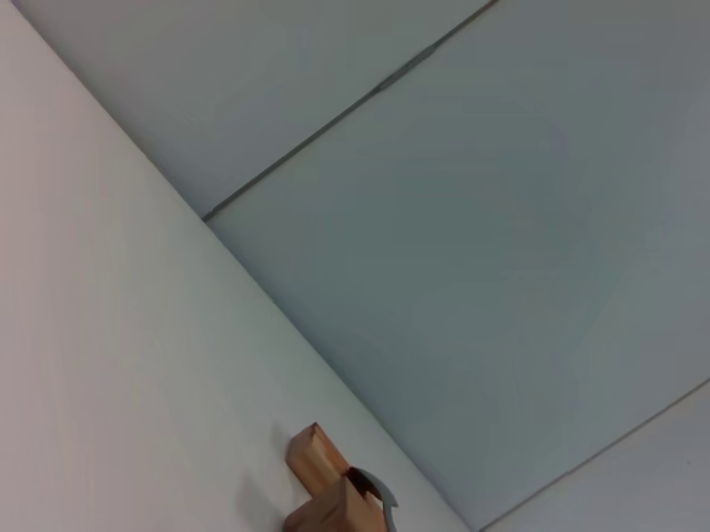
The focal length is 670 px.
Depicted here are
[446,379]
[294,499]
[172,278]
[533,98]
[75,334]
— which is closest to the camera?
[75,334]

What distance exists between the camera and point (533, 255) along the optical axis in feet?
1.768

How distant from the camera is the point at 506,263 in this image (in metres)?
0.538

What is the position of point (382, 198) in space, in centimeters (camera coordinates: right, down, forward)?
(2.6, -5.2, 49.9)

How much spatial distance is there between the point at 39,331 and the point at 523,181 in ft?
1.311

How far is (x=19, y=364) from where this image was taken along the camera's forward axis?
0.558 ft

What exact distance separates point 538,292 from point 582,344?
7.0 centimetres

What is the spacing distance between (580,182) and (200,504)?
1.350ft

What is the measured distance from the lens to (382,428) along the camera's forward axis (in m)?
0.577

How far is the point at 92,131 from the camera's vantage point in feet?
1.218

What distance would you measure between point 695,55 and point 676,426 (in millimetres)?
337

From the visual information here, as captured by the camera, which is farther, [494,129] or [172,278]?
[494,129]

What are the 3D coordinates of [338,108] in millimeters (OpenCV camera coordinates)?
(-6, -111, 467)

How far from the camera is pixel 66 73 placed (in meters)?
0.403

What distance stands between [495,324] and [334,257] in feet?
0.493

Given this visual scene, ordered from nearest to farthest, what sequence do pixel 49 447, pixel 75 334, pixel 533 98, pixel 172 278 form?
1. pixel 49 447
2. pixel 75 334
3. pixel 172 278
4. pixel 533 98

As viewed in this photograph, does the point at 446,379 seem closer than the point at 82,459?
No

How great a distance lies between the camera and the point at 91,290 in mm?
235

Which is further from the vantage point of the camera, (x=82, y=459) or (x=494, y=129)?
(x=494, y=129)

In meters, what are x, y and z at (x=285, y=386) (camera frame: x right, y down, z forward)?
(-0.035, 0.066, 0.378)

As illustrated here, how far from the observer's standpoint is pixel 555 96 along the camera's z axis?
19.34 inches

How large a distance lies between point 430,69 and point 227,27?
0.139 meters

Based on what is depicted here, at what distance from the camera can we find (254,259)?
501 millimetres
